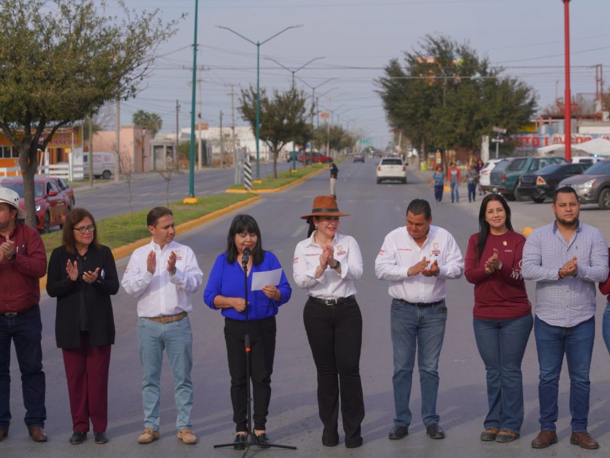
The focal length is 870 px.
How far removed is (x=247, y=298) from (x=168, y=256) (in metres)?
0.71

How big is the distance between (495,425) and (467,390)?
138 centimetres

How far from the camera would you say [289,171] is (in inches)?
2685

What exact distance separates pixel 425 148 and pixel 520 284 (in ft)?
239

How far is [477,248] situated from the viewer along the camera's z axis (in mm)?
6318

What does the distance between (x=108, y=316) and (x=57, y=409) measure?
4.46 feet

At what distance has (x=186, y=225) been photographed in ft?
79.1

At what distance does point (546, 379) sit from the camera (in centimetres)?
618

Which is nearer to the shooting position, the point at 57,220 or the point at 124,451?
the point at 124,451

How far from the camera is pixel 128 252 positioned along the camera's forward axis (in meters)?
18.0

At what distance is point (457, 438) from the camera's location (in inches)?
250

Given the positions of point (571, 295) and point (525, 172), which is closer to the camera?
point (571, 295)

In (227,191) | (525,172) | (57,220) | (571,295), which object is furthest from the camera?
(227,191)

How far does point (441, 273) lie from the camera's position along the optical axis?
6.24 m

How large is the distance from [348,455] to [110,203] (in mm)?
32998

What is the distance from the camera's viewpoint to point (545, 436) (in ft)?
20.1

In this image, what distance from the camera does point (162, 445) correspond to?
6305mm

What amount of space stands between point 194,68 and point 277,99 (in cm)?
2588

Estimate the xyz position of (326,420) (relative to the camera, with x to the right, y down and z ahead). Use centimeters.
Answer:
(15, 138, 626)

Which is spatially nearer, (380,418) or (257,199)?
(380,418)

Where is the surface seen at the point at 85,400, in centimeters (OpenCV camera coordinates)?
(-161, 126, 641)

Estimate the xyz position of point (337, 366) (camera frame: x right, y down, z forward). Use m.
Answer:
(0.23, 0.99, 6.27)

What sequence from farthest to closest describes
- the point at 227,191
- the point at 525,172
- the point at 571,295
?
the point at 227,191, the point at 525,172, the point at 571,295
